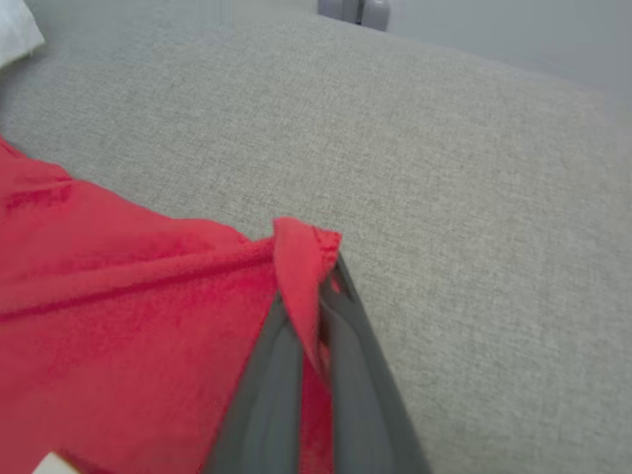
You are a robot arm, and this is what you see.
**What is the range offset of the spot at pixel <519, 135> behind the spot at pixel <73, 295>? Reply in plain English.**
With the spot at pixel <73, 295> set to zero depth, the spot at pixel <519, 135> sits at 6.6 centimeters.

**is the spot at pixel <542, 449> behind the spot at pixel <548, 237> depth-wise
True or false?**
False.

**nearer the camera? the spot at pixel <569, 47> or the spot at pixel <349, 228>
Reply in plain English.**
Measured from the camera, the closer of the spot at pixel <569, 47> and the spot at pixel <349, 228> is the spot at pixel <349, 228>.

